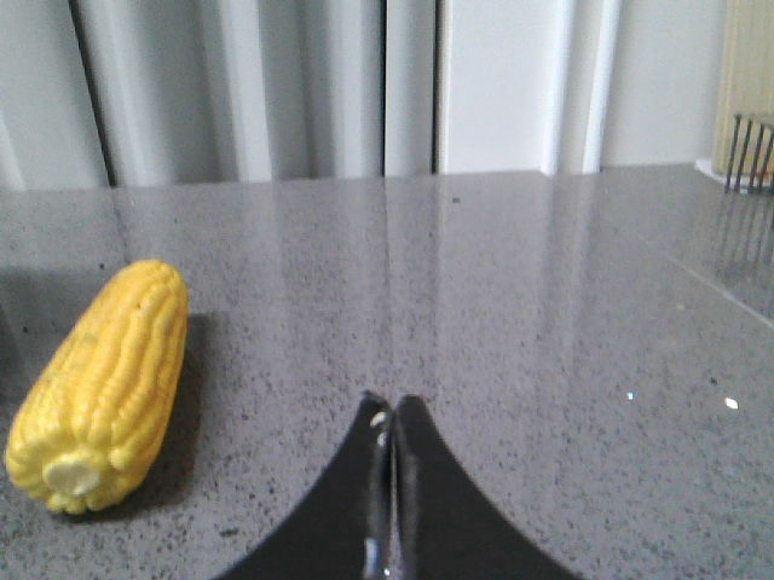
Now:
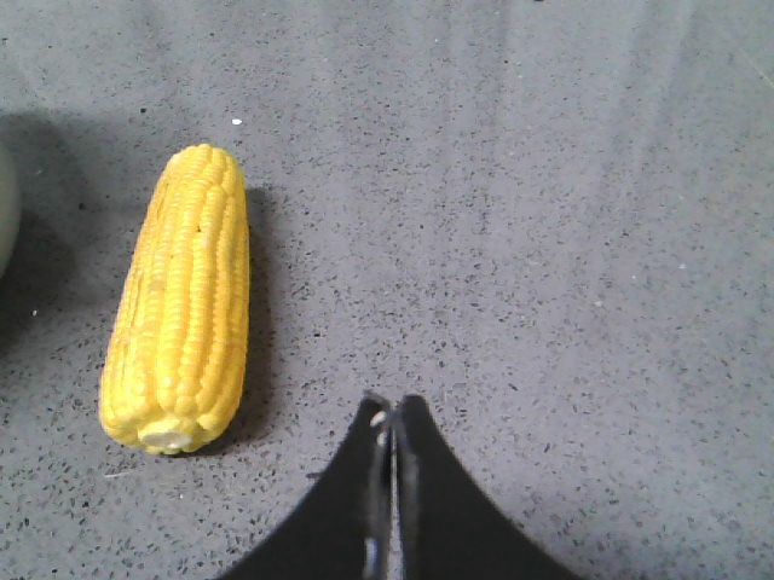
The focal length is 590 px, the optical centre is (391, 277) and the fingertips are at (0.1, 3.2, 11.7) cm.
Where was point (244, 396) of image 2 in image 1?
[162, 469]
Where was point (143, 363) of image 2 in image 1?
[63, 391]
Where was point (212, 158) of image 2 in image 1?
[160, 267]
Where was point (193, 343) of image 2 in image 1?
[118, 380]
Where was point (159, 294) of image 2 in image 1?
[91, 346]
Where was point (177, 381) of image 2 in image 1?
[95, 406]
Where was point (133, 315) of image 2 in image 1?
[62, 363]
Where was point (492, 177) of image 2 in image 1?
[419, 303]
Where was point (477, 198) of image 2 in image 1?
[405, 317]
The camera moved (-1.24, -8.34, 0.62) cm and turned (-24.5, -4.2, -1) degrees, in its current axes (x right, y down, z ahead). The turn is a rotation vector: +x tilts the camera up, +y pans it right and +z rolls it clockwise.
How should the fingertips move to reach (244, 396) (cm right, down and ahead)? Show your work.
Match in image 1: (162, 469)
Lens distortion: small
With the camera's turn undone = (162, 469) rotated by (24.5, 4.2, 1) degrees = (218, 205)
Disparity in y = 205 - 396 = -191 px
Pixels from centre = 205 - 277 = -72 px
Depth = (focal length · move down - pixels from centre · move ahead) / disparity = (590 · (-8.34) - (-72) · 0.62) / (-191) = (-4920.6 - (-44.64)) / (-191) = -4875.96 / (-191) = 25.5 cm
Right of the camera = (x - centre x) · depth / focal length = (244 - 391) · 25.5 / 590 = -6.4 cm
Down from the camera = (y - centre y) · depth / focal length = (396 - 277) · 25.5 / 590 = 5.1 cm
Offset = (right, down, depth) - fingertips = (-6.4, 5.1, 25.5) - (0.1, 3.2, 11.7) = (-6.5, 1.9, 13.8) cm
Would closing now pinch that exact spot? no
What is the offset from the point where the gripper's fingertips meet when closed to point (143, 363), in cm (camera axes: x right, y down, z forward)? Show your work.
Match in image 1: (63, 391)
Lens distortion: small
With the camera's turn undone = (63, 391) rotated by (24.5, 4.2, 1) degrees = (115, 130)
Disparity in y = 130 - 363 = -233 px
Pixels from centre = 130 - 277 = -147 px
Depth = (focal length · move down - pixels from centre · move ahead) / disparity = (590 · (-8.34) - (-147) · 0.62) / (-233) = (-4920.6 - (-91.14)) / (-233) = -4829.46 / (-233) = 20.7 cm
Right of the camera = (x - centre x) · depth / focal length = (143 - 391) · 20.7 / 590 = -8.7 cm
Down from the camera = (y - centre y) · depth / focal length = (363 - 277) · 20.7 / 590 = 3.0 cm
Offset = (right, down, depth) - fingertips = (-8.7, 3.0, 20.7) - (0.1, 3.2, 11.7) = (-8.8, -0.2, 9.0) cm
Would closing now pinch that exact spot? no
